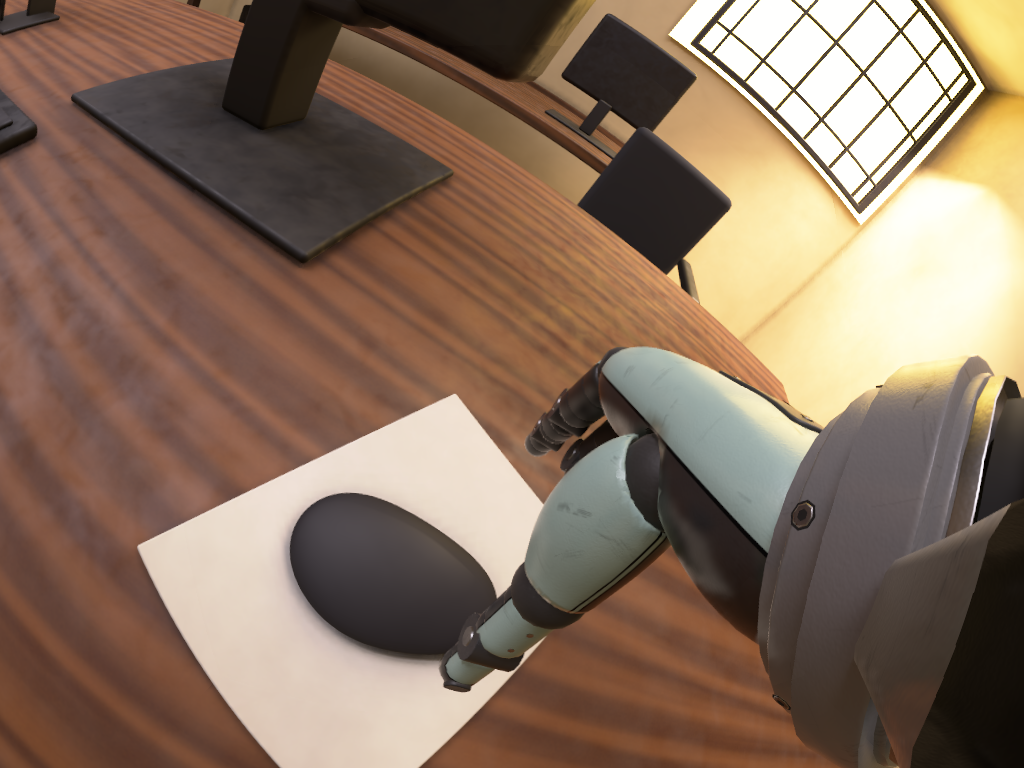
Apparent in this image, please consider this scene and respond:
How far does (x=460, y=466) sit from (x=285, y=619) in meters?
0.18

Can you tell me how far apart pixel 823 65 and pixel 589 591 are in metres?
2.90

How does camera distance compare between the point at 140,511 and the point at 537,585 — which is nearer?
the point at 537,585

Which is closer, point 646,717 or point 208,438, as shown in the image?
point 208,438

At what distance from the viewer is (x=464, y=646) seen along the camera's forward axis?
0.12 m

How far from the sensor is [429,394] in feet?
1.20

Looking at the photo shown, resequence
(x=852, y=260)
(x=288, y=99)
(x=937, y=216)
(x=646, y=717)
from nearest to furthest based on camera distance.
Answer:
(x=646, y=717) < (x=288, y=99) < (x=937, y=216) < (x=852, y=260)

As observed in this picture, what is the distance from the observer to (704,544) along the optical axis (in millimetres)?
62

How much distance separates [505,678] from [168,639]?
0.697ft

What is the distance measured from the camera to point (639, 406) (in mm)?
98

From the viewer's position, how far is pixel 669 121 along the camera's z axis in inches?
81.28

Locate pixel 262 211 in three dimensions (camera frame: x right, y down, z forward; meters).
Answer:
(-0.251, -0.173, 0.360)

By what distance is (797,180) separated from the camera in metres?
2.01

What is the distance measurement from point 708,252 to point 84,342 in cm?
288.8

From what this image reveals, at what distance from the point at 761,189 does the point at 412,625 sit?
2.80m

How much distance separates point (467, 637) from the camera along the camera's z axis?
0.395 feet

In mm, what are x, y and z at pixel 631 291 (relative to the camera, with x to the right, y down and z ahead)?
(216, -167, 749)

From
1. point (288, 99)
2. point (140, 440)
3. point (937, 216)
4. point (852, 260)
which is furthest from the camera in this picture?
point (852, 260)

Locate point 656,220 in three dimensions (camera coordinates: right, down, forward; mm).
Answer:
(510, -577, 1393)

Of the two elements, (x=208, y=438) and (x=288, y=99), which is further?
(x=288, y=99)

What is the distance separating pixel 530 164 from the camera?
246.3 cm

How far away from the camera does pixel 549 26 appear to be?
0.31 metres

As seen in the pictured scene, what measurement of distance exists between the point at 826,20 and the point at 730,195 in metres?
1.33
